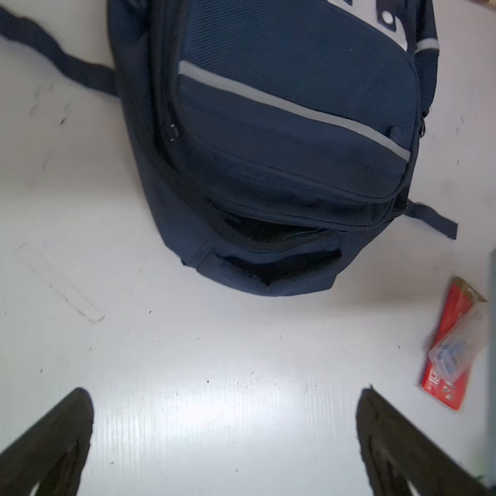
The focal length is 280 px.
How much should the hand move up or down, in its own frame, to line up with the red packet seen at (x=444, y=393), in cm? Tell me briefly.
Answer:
Shift 25.1 centimeters down.
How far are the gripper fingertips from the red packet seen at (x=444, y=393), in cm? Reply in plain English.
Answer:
Straight-line range from the fingertips to the red packet seen at (x=444, y=393): 43.7 centimeters.
